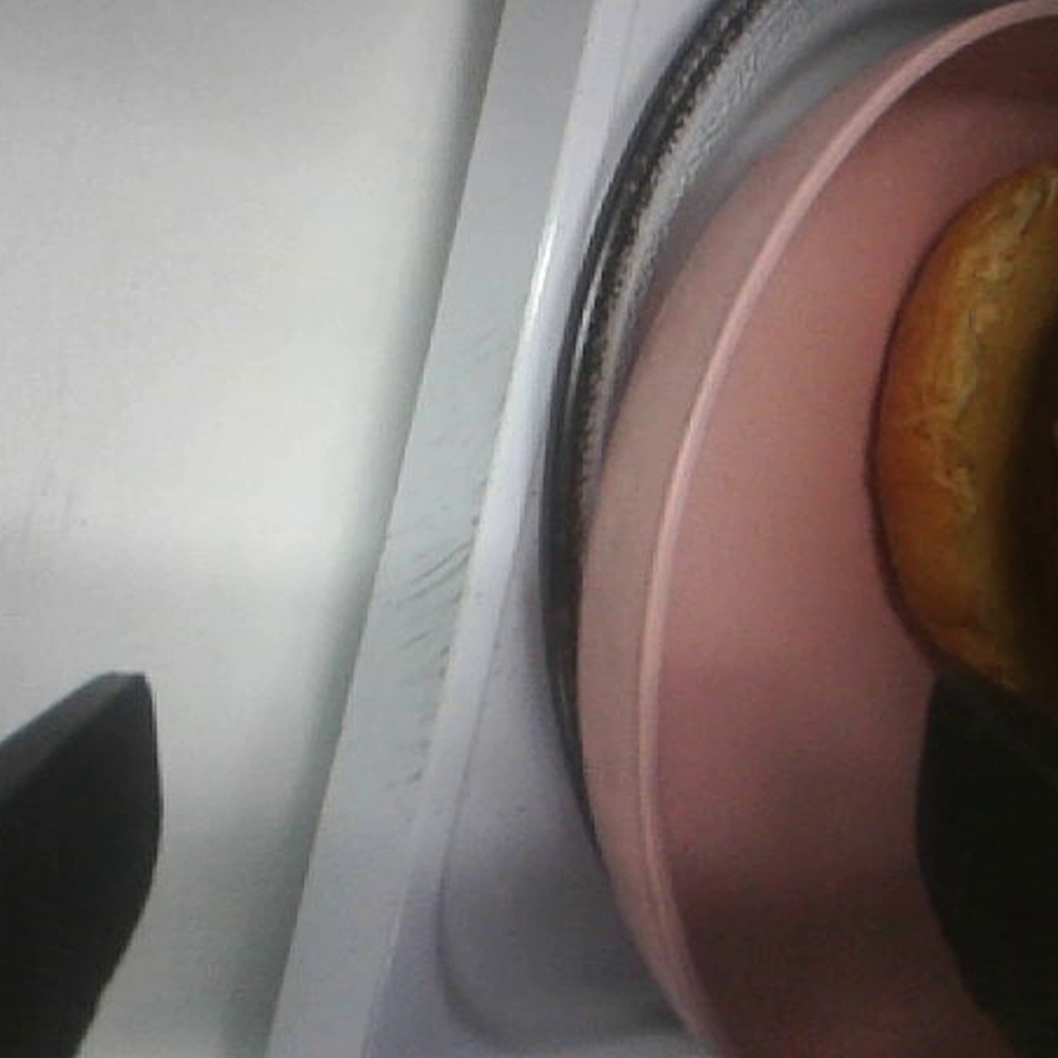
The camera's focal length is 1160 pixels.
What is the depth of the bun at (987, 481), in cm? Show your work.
Actual size ≈ 9.1 cm
Edges: (952, 654), (1052, 164)
Apparent size = sqrt((1052 - 952)^2 + (654 - 164)^2) = 500 px
Distance = focal length * actual size / apparent size = 1160 * 9.1 / 500 = 21.1 cm
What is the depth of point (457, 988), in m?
0.19
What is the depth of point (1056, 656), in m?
0.21
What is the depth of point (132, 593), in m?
0.20
